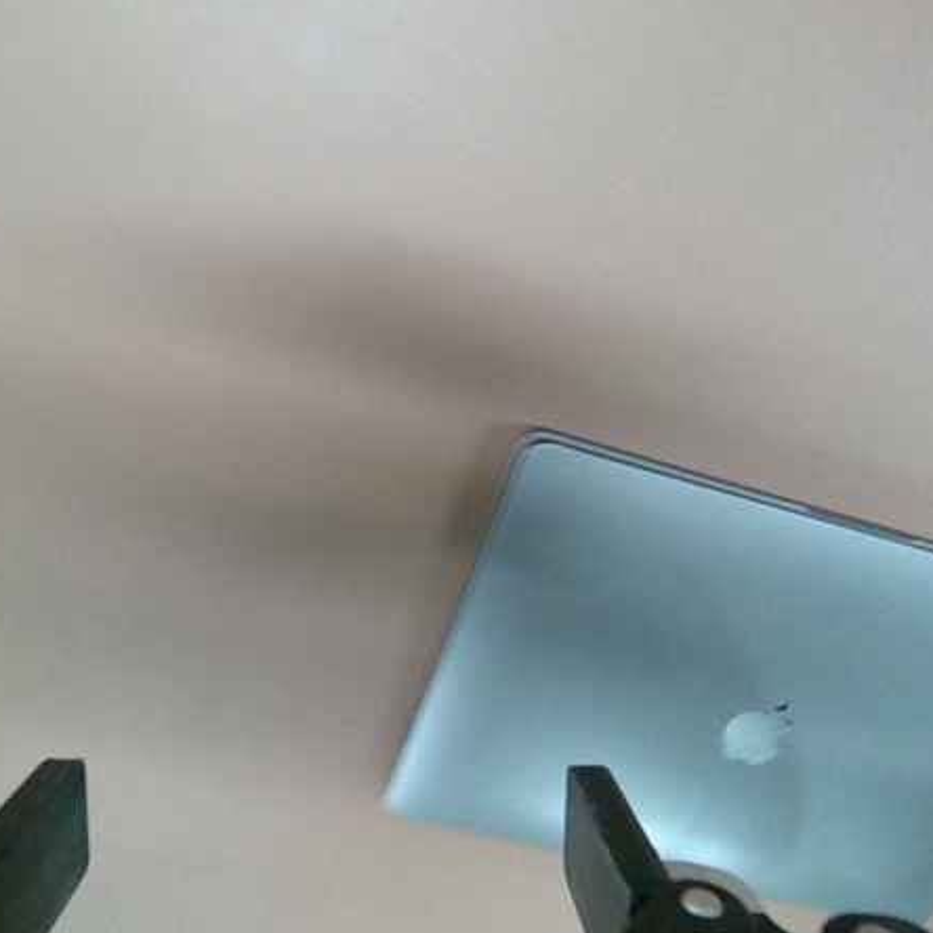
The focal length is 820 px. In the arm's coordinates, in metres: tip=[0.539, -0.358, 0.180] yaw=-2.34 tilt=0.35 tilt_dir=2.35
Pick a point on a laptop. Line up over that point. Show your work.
Laptop: at (805, 688)
Going straight down, the gripper lands at: (357, 431)
Gap right in the picture ≈ 0.204 m
Gap up in the picture ≈ -0.126 m
Picture right, in the arm's axes = (cos(yaw), sin(yaw)) = (cos(-2.34), sin(-2.34)) = (-0.696, -0.718)
Picture up, in the arm's axes = (-sin(yaw), cos(yaw)) = (0.718, -0.696)
Move = gap right × picture right + gap up × picture up = 0.204 × (-0.696, -0.718) + (-0.126) × (0.718, -0.696) = (-0.232, -0.059) m
Target = tip + move = (0.539, -0.358) + (-0.232, -0.059) = (0.307, -0.417) m
Distance to move = √((-0.232)² + (-0.059)²) = 0.239 m
Lined up already (within 0.02 m)? 0.239 ≥ 0.02, so no
